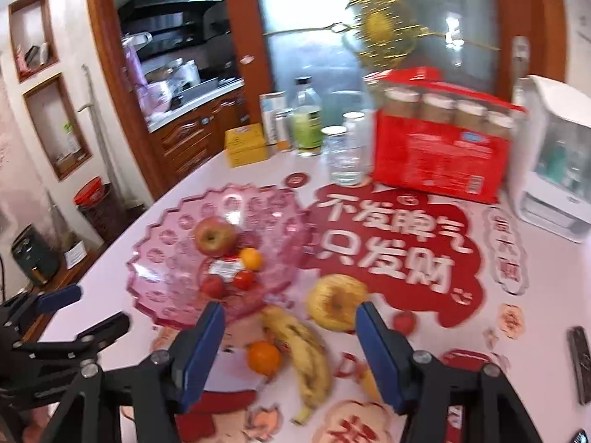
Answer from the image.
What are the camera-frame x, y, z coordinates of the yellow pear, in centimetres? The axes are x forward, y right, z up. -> (26.7, 5.1, -6.7)
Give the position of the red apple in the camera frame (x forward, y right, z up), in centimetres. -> (36.9, -11.1, 0.5)
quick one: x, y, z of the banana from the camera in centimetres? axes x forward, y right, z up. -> (24.6, 1.7, -11.8)
